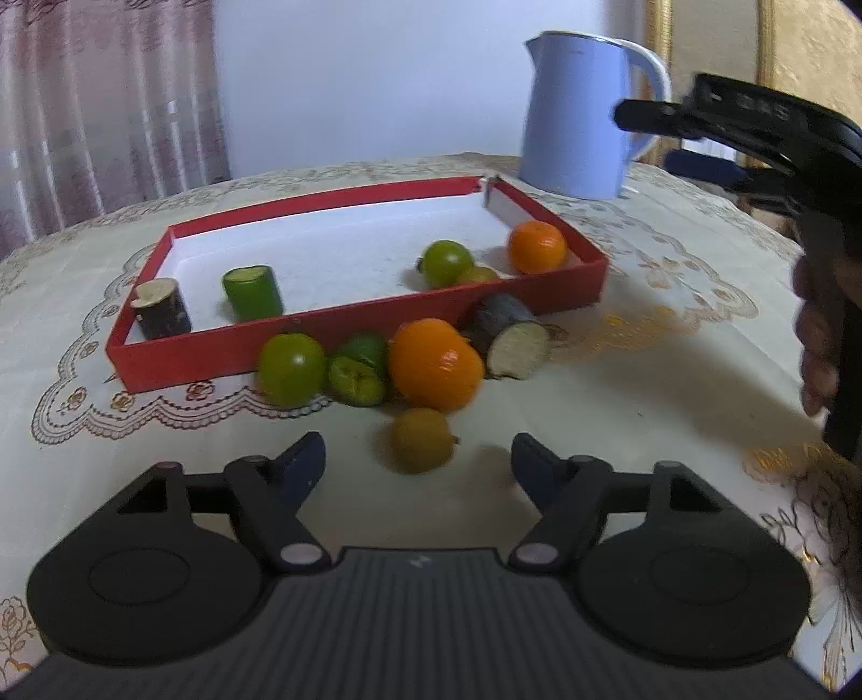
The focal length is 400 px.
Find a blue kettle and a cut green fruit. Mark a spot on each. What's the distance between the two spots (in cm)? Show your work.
Blue kettle: at (576, 152), depth ~ 45.1 cm
Cut green fruit: at (354, 382), depth ~ 18.4 cm
Difference in the image plane ~ 35.0 cm
Depth difference = 45.1 - 18.4 = 26.7 cm
Straight-line distance = sqrt(difference in the image plane**2 + depth difference**2) = sqrt(35.0**2 + 26.7**2) = 44.0 cm
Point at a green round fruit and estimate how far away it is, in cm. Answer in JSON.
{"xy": [291, 361], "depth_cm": 17.7}
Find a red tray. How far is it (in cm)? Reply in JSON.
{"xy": [195, 356], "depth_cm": 18.7}
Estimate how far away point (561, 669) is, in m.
0.035
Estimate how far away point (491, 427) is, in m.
0.181
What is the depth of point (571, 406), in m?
0.192
